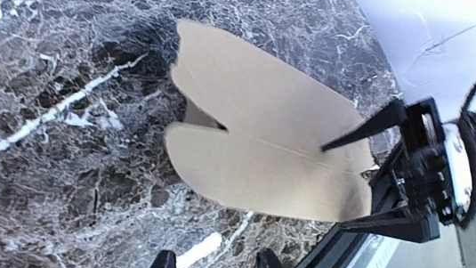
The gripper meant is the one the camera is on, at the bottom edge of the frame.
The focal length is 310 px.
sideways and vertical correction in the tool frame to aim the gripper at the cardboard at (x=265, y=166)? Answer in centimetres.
right 3.4 cm, then down 4.2 cm
